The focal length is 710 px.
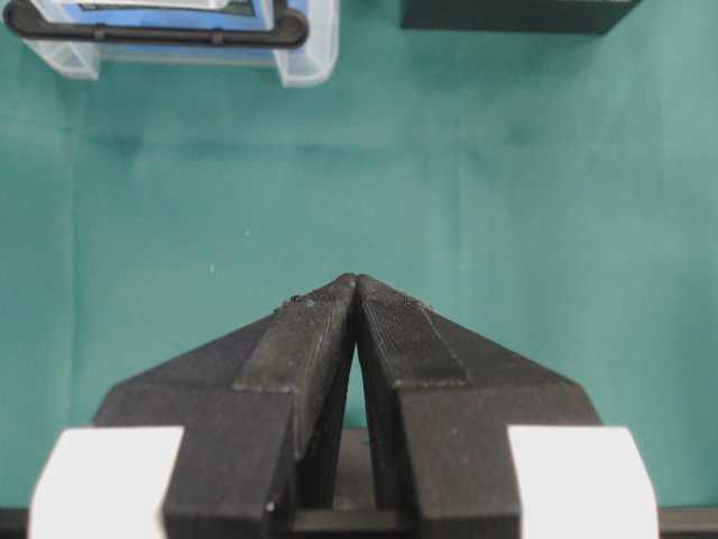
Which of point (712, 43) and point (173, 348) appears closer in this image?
point (173, 348)

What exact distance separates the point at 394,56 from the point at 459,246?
13.6 centimetres

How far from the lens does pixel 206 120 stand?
47.3cm

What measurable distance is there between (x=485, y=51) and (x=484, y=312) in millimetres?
179

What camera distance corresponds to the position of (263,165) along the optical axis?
471 millimetres

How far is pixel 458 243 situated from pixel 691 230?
161mm

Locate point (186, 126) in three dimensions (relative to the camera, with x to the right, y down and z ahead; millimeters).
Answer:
(-106, -92, 472)

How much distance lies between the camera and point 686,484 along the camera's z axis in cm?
46.4

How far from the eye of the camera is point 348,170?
47.4 cm

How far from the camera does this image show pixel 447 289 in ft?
1.54

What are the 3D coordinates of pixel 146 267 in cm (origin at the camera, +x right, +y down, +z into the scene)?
(-12.9, 0.2, 46.0)

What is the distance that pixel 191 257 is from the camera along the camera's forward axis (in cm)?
46.2

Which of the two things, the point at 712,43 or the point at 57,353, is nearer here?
the point at 57,353

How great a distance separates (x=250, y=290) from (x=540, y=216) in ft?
0.65

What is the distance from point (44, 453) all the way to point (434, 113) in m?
0.33

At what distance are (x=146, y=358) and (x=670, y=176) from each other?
0.37m

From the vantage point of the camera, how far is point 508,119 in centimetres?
48.4

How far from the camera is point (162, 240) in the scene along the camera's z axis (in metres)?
0.46

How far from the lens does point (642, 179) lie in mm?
485

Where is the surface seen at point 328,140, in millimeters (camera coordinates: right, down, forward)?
(-12, -83, 476)
